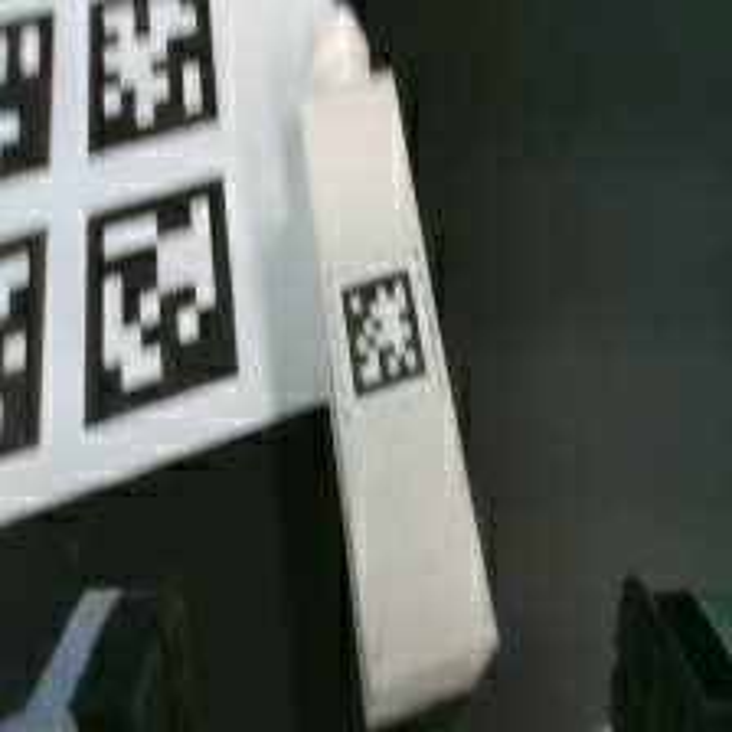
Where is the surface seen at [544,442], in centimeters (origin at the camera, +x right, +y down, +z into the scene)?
(5.5, 1.5, 16.6)

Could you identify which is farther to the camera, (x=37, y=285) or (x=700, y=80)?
(x=700, y=80)

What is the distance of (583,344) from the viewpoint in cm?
17.6

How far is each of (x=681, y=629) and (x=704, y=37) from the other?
0.662 feet

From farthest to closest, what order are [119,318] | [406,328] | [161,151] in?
[161,151] → [119,318] → [406,328]

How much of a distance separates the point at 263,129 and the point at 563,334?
119mm

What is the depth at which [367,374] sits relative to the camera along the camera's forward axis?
0.138 meters

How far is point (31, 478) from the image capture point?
158mm

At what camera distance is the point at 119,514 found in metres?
0.156

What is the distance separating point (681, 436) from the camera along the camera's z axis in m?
0.168

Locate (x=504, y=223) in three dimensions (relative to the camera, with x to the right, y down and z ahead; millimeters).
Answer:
(49, -28, 190)

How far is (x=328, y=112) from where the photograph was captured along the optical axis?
0.536 feet

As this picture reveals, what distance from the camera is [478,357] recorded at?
0.174 metres

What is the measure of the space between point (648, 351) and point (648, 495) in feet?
0.100

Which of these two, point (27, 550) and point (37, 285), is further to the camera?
point (37, 285)

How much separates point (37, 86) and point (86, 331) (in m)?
0.072

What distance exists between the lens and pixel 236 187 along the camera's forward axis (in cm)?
19.1

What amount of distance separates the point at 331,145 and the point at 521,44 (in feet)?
0.330

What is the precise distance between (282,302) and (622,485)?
0.378 feet

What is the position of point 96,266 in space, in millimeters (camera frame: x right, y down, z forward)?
(-95, -18, 180)

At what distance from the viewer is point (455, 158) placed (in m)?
0.198

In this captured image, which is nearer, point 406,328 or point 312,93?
point 406,328

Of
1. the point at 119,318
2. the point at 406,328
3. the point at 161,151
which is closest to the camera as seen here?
the point at 406,328
